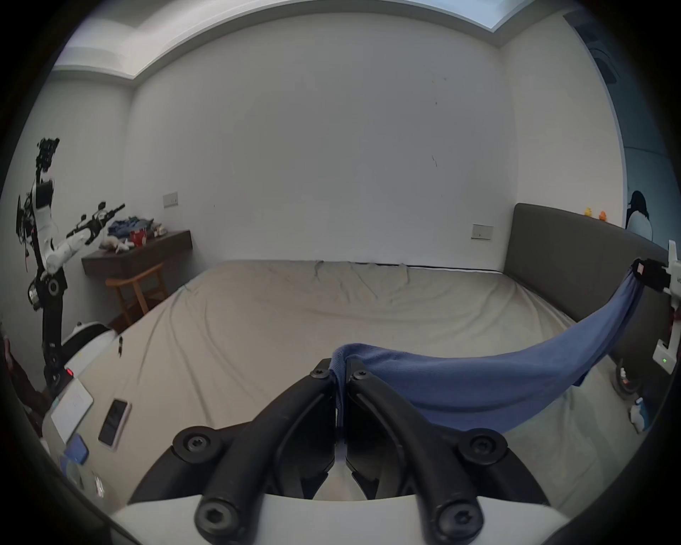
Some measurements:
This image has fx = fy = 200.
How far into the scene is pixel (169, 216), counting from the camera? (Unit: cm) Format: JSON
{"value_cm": 112.8}
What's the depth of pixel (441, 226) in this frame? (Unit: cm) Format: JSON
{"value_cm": 108.9}
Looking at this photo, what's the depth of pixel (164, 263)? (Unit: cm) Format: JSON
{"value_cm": 95.1}
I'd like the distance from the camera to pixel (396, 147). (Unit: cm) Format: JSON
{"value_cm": 94.5}
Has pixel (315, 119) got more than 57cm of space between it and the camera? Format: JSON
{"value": true}
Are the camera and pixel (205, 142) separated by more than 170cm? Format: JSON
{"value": false}
